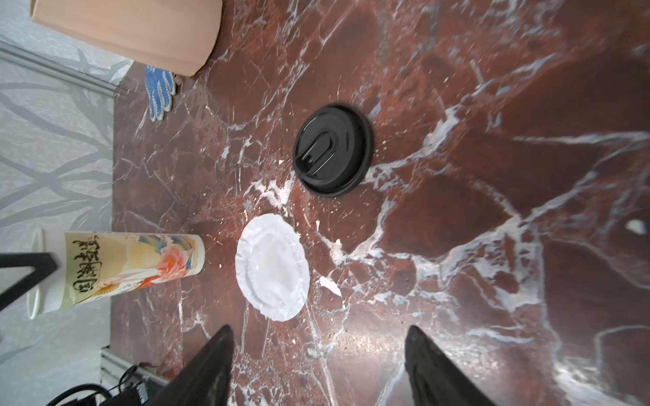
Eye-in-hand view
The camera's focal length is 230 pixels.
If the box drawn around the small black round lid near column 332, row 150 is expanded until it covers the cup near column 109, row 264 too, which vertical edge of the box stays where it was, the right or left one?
Right.
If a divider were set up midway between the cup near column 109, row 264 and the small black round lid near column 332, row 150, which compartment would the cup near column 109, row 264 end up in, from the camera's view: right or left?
Left.
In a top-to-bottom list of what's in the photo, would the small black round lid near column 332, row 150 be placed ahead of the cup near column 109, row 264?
Yes.
